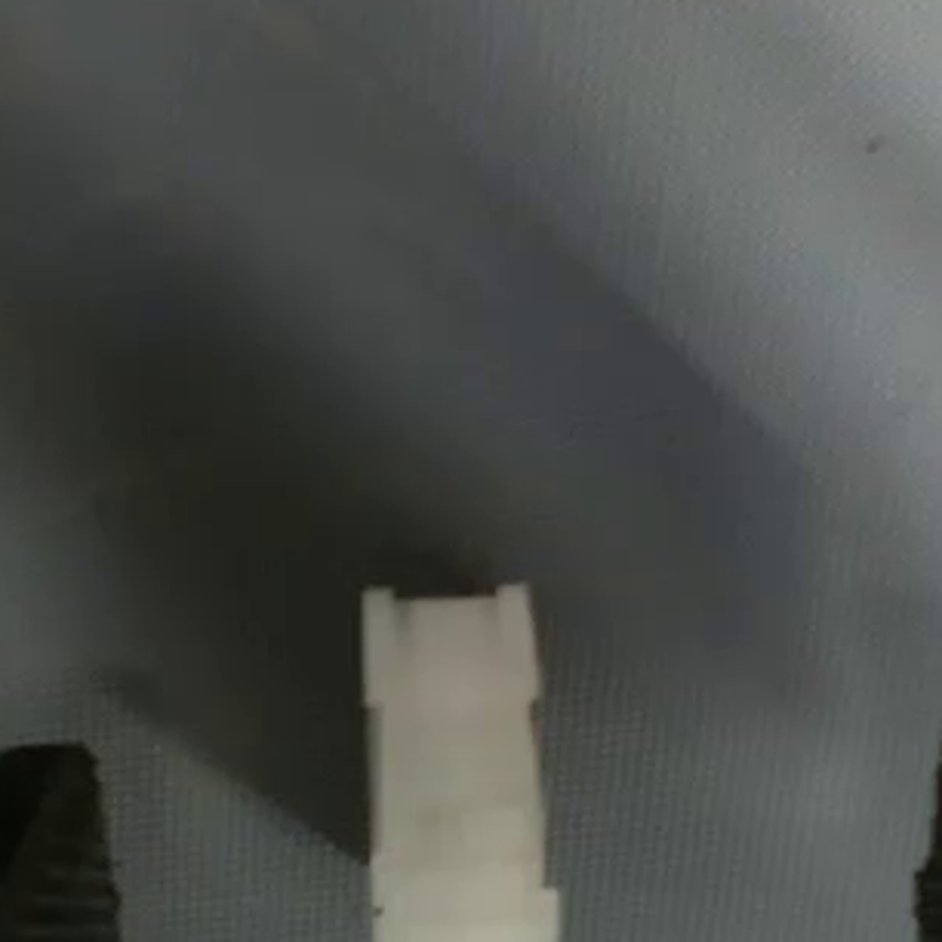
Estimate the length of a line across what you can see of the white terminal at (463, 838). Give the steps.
Actual span ≈ 1.0 cm
Endpoints: (370, 841), (542, 836)
Apparent span = √((542 - 370)² + (841 - 836)²) = 172 px
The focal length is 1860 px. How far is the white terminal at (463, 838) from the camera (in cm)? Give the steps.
Depth = focal length · actual span / apparent span = 1860 · 1.0 / 172 = 10.8 cm
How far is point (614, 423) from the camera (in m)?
0.122
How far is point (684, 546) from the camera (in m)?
0.125
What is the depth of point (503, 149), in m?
0.116
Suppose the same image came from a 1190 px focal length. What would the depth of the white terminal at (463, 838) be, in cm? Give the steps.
Depth = focal length · actual span / apparent span = 1190 · 1.0 / 172 = 6.9 cm
